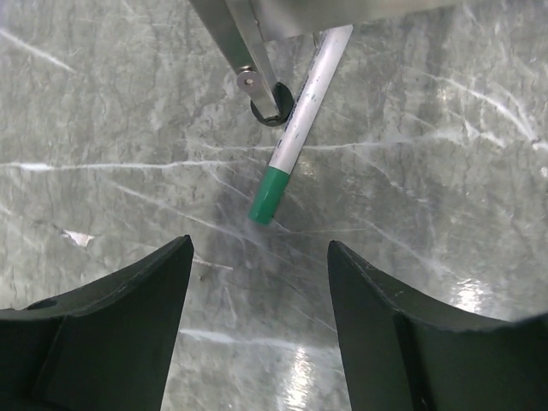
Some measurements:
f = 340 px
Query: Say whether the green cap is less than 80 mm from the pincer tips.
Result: yes
